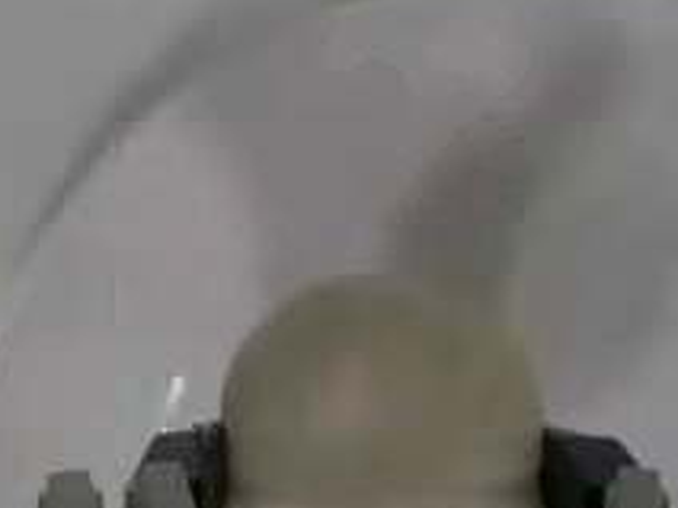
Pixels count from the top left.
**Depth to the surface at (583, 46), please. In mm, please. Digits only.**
286

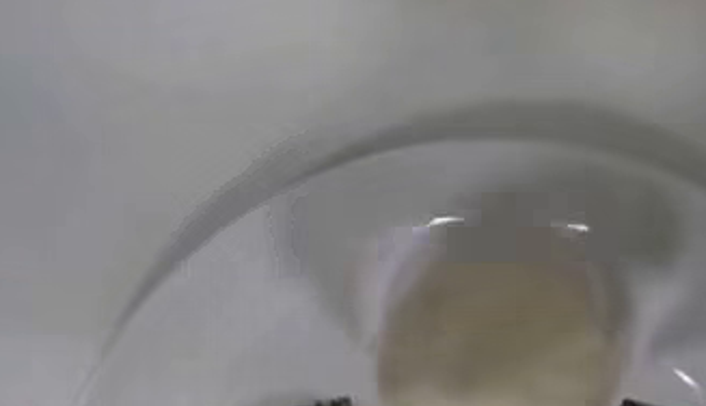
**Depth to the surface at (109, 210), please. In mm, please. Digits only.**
290

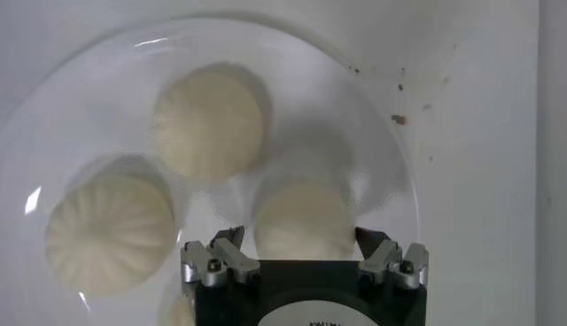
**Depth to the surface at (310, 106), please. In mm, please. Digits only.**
238

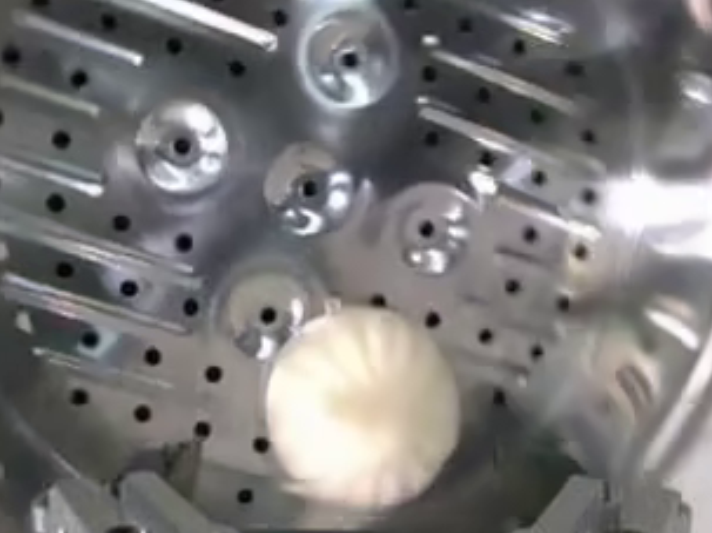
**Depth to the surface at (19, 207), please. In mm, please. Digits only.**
278

